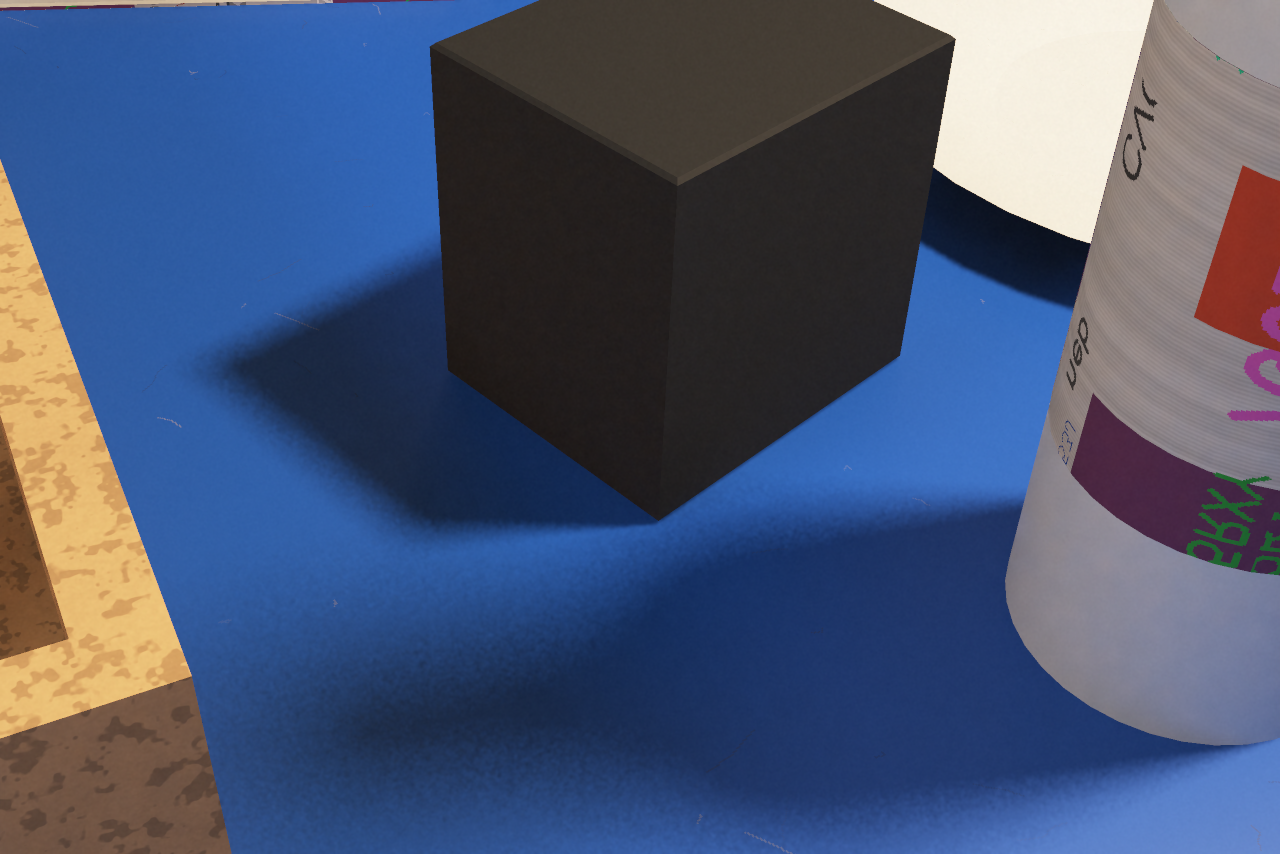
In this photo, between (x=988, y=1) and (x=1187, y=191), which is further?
(x=988, y=1)

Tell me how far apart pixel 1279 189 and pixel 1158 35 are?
0.028 meters

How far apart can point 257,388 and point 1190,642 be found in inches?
7.19

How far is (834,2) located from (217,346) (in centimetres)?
14.2

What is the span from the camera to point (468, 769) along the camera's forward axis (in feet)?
0.847

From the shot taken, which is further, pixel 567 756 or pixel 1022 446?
pixel 1022 446

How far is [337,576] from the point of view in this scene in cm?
28.9

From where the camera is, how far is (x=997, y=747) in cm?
26.5

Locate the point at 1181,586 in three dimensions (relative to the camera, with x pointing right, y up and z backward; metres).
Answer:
(0.082, -0.024, -0.247)

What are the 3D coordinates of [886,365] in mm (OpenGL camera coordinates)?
(51, 13, -339)

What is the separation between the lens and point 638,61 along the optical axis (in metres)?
0.281

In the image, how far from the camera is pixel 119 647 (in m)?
0.177

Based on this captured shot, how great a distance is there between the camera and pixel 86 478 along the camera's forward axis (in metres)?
0.197

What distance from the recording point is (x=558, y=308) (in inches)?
11.51

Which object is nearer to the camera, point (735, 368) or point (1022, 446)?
point (735, 368)

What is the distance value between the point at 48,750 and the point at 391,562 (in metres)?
0.122

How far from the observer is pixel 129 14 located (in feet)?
1.455

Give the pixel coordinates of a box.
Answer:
[681, 220]
